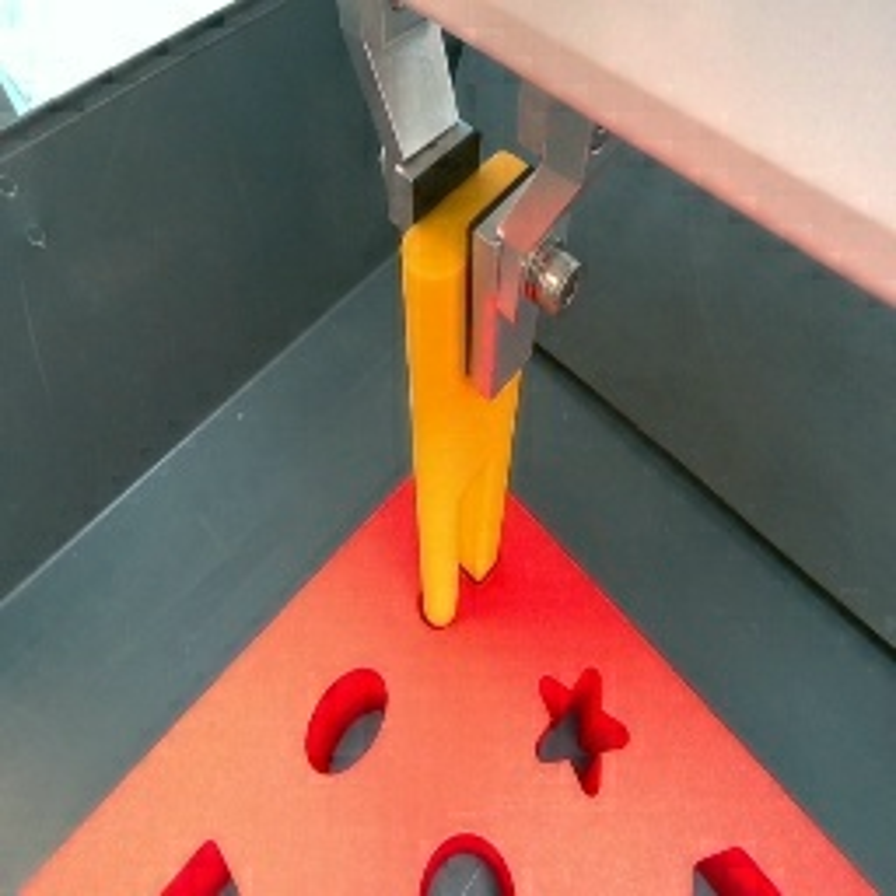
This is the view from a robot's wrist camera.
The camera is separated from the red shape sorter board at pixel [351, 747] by 258 mm.
